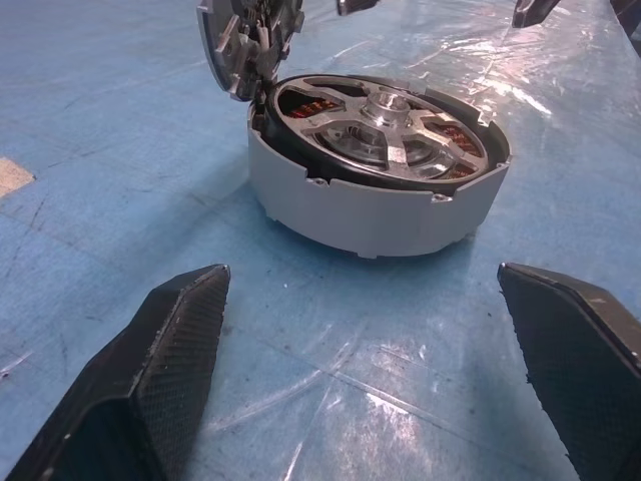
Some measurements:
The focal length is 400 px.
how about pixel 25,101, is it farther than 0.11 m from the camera yep
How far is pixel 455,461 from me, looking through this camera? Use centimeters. 8.9 cm
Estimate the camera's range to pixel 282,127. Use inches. 4.8 in
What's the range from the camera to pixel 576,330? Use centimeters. 7.1 cm
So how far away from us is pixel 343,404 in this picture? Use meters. 0.096 m
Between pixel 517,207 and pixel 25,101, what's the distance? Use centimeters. 24.2 cm
